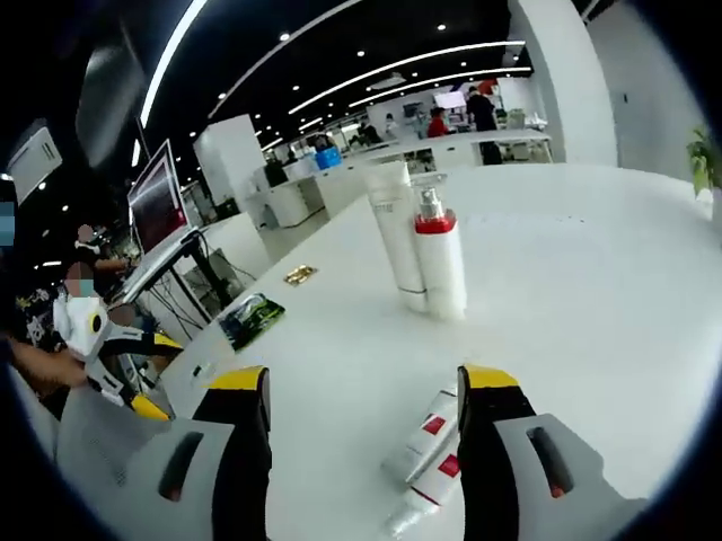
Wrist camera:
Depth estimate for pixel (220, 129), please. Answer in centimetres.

It's roughly 344.0 centimetres from the lens.

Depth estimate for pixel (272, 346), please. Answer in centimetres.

It's roughly 32.9 centimetres from the lens.

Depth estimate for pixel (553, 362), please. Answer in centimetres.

It's roughly 16.6 centimetres from the lens.

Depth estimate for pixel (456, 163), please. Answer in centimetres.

It's roughly 201.3 centimetres from the lens.

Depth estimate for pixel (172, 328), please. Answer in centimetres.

It's roughly 132.5 centimetres from the lens.

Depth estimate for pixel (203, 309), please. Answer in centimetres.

It's roughly 144.4 centimetres from the lens.

